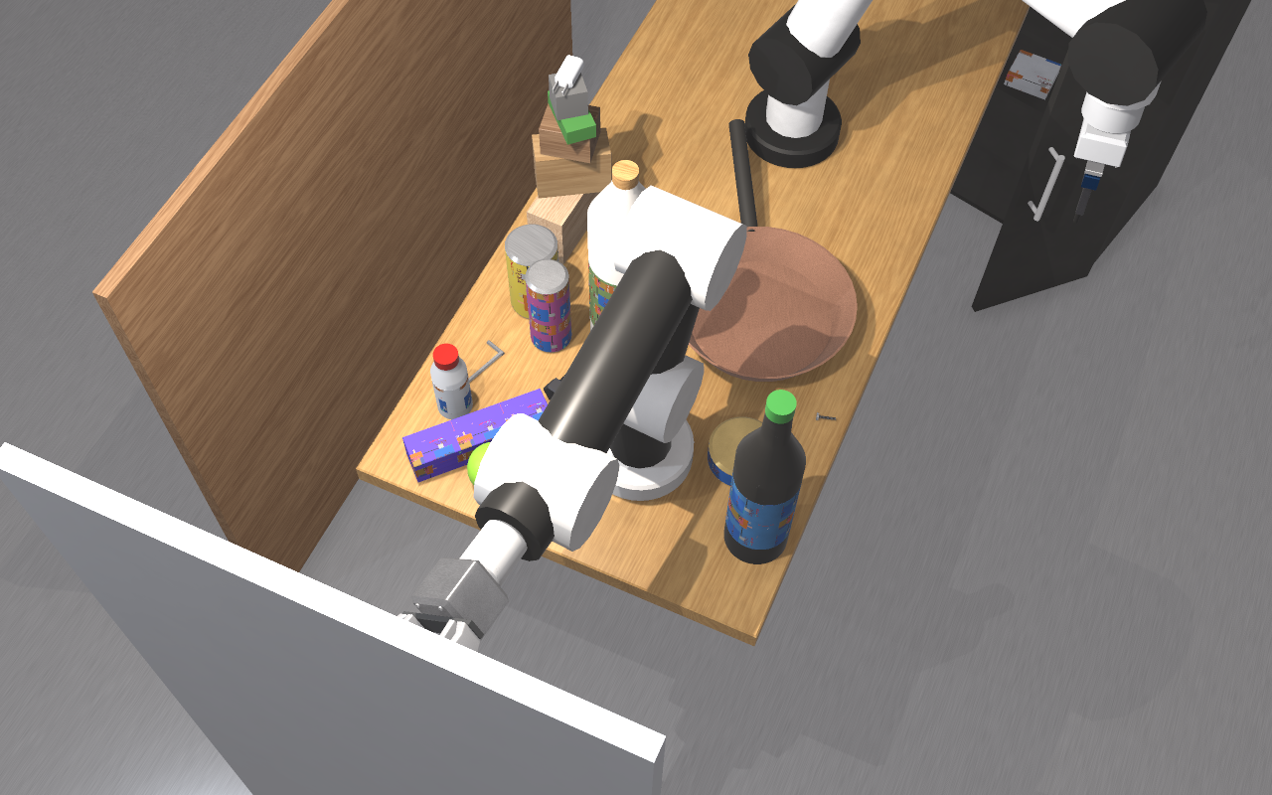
range to the box at pixel (465,435)	165 cm
farther object (the hex key at pixel (490,362) | pixel (901,78))	Pixel (901,78)
the block at pixel (572,172) z-depth	176 cm
distance between the block at pixel (572,172) and the box at pixel (465,435)	37 cm
deeper of pixel (1168,296) and the can at pixel (549,305)	Pixel (1168,296)
